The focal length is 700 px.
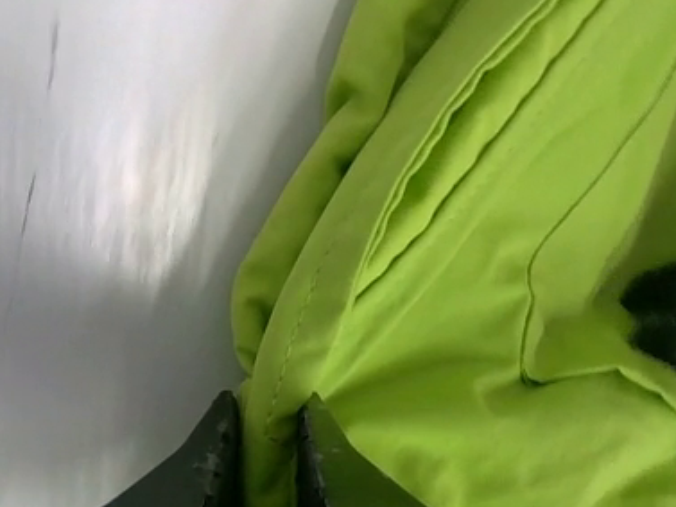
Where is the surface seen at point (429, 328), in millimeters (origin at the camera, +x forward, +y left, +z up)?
(168, -21, -18)

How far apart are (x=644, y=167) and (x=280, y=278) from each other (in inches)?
4.53

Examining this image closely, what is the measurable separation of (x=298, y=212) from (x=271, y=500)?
0.057 meters

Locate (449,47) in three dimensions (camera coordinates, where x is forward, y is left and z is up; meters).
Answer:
(0.147, -0.022, 0.041)

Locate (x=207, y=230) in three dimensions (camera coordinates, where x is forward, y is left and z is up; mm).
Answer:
(143, 27, 5)

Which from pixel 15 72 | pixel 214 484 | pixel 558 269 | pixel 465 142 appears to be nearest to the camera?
pixel 214 484

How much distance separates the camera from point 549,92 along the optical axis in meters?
0.168

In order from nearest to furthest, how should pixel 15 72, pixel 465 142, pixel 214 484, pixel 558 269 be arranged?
pixel 214 484 < pixel 15 72 < pixel 465 142 < pixel 558 269

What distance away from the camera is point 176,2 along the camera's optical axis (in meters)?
0.128

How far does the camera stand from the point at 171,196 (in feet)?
0.447

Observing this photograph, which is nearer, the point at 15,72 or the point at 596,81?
the point at 15,72

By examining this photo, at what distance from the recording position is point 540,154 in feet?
0.574

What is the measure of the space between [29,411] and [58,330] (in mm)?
17

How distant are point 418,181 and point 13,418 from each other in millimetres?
94

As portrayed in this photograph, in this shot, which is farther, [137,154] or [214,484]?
[137,154]

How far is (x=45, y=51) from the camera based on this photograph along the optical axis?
0.116m

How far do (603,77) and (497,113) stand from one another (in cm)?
4.0

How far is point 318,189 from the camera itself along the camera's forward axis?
5.61 inches

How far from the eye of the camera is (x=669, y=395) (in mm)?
225

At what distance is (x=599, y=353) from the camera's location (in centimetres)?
20.5

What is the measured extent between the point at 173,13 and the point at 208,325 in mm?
62

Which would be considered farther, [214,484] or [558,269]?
[558,269]

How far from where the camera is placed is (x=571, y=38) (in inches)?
6.66
